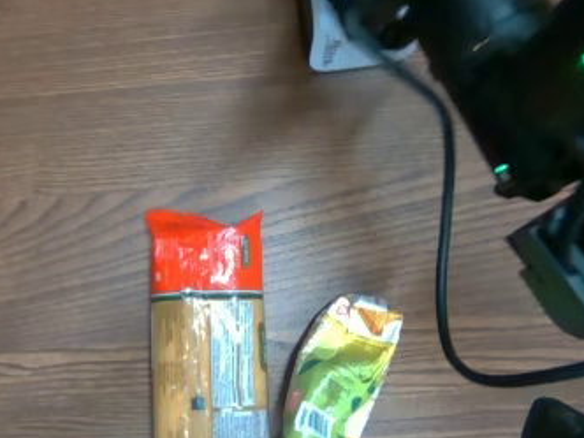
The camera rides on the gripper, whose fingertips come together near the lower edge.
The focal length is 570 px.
The Euclidean distance from the gripper fingertips to the green packet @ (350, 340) is 33.0 centimetres.
